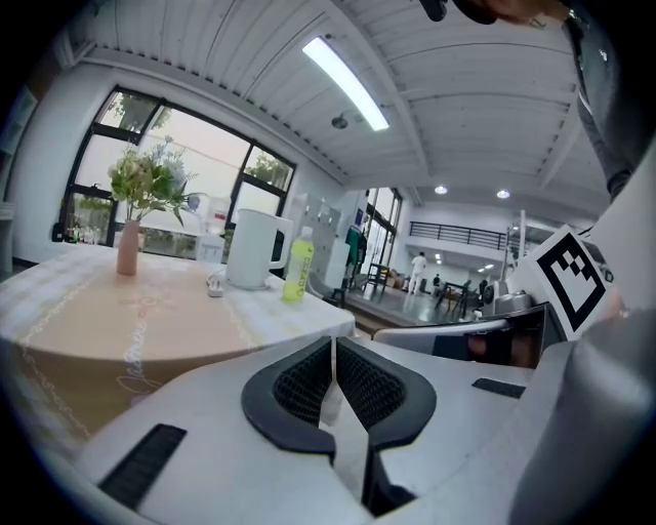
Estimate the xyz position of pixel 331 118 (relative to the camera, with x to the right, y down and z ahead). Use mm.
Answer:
(25, -2087, 1765)

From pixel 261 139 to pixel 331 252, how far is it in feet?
7.869

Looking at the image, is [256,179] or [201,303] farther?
[256,179]

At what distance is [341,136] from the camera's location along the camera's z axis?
83.71 inches

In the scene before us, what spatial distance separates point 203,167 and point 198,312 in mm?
2668

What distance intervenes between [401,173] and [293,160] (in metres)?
2.071

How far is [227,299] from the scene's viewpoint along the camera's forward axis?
0.314 metres

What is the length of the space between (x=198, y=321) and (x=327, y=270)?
9.044 ft

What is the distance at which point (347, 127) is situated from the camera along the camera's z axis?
189.1cm

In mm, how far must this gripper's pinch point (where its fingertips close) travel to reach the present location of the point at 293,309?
297

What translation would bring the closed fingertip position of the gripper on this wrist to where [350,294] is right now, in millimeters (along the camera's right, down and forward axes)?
(416, 626, 3086)

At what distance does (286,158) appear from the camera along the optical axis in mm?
2606

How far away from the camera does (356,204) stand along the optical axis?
394.8cm

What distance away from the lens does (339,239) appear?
10.590ft

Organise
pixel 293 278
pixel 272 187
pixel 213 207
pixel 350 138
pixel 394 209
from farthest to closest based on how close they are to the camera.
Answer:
1. pixel 394 209
2. pixel 272 187
3. pixel 350 138
4. pixel 213 207
5. pixel 293 278

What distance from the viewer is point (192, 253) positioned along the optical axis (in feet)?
6.118

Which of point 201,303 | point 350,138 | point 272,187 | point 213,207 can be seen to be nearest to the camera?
point 201,303

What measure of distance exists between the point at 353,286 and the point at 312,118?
3.593 metres

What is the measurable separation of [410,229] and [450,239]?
1.451m

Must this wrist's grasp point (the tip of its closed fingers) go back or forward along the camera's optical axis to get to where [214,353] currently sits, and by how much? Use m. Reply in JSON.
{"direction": "forward", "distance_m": 0.044}

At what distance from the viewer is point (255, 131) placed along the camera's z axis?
6.258 feet

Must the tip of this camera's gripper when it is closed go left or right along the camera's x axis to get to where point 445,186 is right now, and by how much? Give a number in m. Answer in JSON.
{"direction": "right", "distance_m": 1.914}

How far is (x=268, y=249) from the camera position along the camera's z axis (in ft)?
1.601

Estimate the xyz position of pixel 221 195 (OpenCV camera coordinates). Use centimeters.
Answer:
(-167.5, -104.5, 201.6)

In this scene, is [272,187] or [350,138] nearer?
[350,138]

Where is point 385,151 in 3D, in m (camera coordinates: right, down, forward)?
(0.939, -1.869, 2.193)
